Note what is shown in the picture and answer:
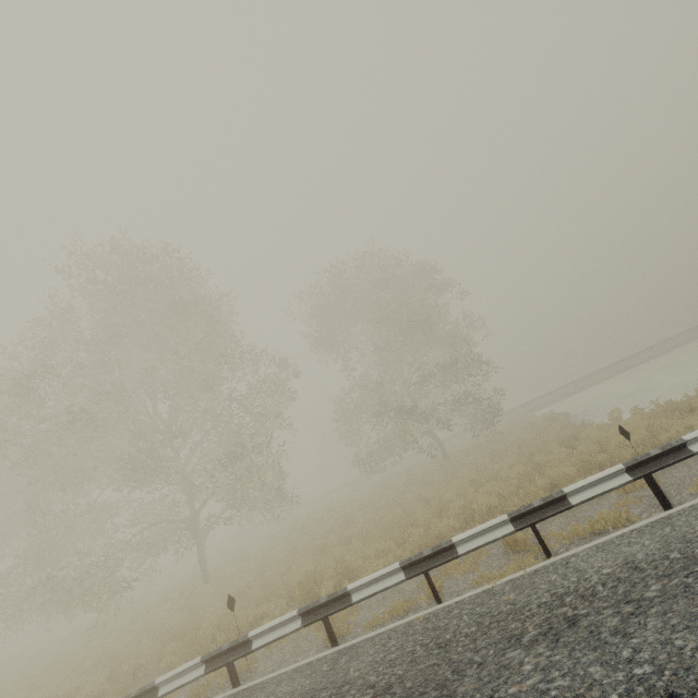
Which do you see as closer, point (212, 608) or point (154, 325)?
point (212, 608)

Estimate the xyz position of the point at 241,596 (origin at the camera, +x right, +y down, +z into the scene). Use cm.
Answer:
(-372, 855, 1209)

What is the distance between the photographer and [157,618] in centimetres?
1456

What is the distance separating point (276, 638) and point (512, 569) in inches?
166

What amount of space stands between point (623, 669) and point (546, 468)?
8843mm

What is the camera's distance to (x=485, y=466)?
619 inches

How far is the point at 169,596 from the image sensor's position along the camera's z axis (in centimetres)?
1841

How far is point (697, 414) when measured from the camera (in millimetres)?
9234

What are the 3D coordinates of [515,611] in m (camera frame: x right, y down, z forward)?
(2.16, 3.40, 4.53)

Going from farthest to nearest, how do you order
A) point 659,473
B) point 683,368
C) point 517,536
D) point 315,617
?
point 683,368 > point 659,473 > point 517,536 > point 315,617

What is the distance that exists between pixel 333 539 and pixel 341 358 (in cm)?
1411

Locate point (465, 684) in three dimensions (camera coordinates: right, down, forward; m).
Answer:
(1.21, 3.50, 3.65)

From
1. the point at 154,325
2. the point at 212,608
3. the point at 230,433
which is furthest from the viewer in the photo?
the point at 230,433

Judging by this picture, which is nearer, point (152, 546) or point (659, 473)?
point (659, 473)

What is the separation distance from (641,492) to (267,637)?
7.49 metres

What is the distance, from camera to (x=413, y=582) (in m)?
7.38

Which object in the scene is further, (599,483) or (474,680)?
(599,483)

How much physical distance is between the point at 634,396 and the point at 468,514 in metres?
15.4

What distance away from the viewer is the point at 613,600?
12.8ft

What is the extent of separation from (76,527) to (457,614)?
20.5 metres

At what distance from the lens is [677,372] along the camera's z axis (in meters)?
20.9
